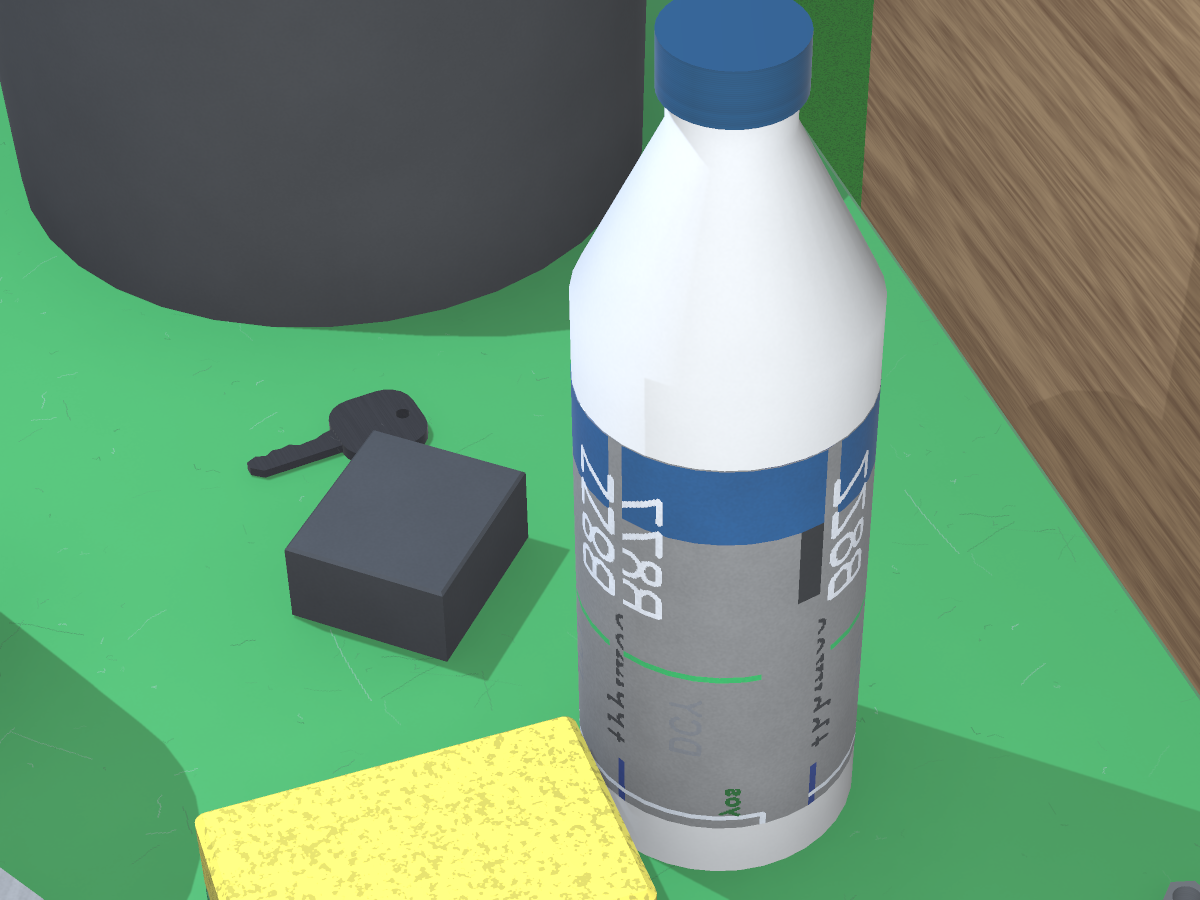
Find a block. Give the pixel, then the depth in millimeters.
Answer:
(408, 544), 671 millimeters

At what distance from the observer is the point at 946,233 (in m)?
1.33

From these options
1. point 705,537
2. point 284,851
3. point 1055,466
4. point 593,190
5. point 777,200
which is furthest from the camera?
point 1055,466

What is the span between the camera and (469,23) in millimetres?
721

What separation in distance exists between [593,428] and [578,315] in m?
0.03

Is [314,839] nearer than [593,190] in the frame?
Yes

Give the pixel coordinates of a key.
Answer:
[350, 431]

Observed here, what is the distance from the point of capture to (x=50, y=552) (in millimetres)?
706

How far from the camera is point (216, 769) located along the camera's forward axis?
0.65 meters

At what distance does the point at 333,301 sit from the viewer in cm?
76.9

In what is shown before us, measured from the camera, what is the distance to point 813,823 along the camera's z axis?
2.049ft

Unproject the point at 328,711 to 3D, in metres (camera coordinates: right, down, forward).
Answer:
(-0.066, 0.064, 0.662)

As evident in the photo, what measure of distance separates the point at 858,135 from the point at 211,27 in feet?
5.86

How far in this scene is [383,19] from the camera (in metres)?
0.71

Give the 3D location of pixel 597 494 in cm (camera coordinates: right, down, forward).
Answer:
(-0.1, 0.9, 56.5)

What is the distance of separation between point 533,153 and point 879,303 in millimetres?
238

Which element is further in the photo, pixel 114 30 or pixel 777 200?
pixel 114 30

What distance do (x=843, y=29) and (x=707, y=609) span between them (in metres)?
2.07

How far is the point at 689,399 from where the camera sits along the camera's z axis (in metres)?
0.53
